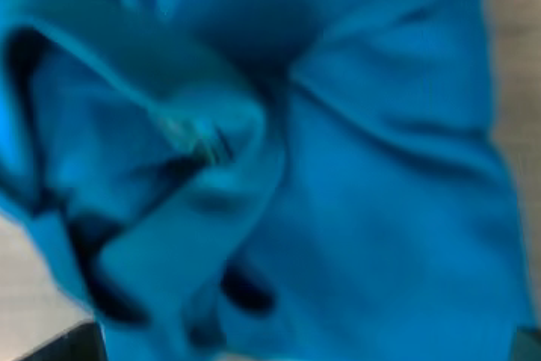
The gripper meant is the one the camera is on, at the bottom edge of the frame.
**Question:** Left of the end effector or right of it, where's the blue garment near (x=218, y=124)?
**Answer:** Left

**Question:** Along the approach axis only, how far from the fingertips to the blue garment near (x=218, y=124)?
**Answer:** 4.3in

